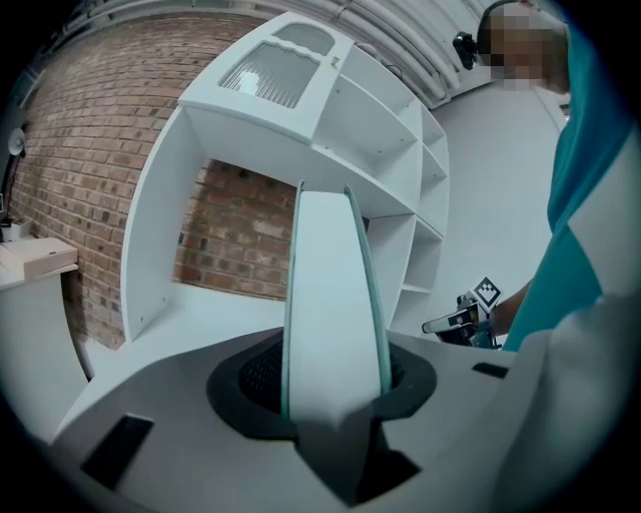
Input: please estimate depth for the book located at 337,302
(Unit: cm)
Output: It's about 9.0cm away.
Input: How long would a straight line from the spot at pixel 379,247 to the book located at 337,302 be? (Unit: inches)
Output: 21.4in or so.
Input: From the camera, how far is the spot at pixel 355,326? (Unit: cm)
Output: Close to 8.1cm.
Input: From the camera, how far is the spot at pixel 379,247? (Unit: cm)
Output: Roughly 57.9cm.
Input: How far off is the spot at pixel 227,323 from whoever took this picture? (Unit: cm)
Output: Somewhere near 44.7cm.
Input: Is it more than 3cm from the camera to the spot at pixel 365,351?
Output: yes
